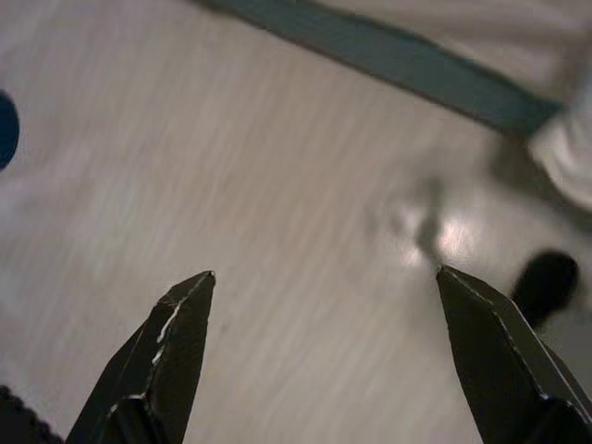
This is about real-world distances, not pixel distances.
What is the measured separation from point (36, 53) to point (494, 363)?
116.7 centimetres

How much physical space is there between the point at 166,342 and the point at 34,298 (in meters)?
1.021

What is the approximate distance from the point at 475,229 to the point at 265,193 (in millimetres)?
379

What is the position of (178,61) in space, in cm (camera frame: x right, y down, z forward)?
(-26.4, -34.9, 82.3)

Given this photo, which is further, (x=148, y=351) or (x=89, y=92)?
(x=89, y=92)

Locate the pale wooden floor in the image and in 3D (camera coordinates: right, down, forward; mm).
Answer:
[232, 186], at (-131, -68, 751)

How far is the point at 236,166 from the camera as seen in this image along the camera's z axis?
75.2 cm

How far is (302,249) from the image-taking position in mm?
710

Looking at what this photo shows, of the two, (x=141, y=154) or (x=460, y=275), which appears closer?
(x=460, y=275)

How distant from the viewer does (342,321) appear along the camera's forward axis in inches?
26.58

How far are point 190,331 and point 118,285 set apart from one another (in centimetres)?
83.8

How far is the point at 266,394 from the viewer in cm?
71.0

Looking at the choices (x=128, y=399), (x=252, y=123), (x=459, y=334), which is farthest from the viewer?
(x=252, y=123)

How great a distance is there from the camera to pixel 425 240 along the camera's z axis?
2.081 ft

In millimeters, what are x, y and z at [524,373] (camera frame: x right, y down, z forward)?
(43, 29, 71)

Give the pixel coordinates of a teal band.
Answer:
[388, 55]

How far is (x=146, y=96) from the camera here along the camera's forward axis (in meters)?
0.835

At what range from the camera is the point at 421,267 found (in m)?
0.637

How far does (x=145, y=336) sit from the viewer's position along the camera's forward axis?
0.253 ft
